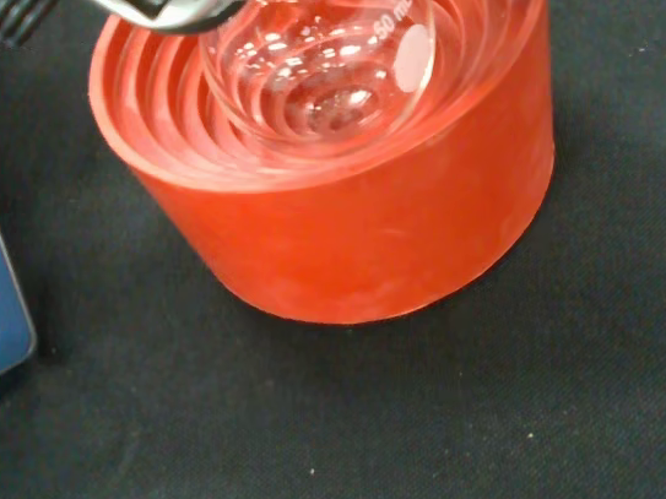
Prompt: Is the stand @ 389,222 more distant from the camera than 26 centimeters? Format: JSON
Response: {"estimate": false}

Prompt: Is the flask @ 326,54 more distant from the camera than 30 centimeters? Format: JSON
Response: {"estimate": false}

Prompt: Is the spot at 84,370 more distant from the camera than 32 centimeters? Format: JSON
Response: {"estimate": false}

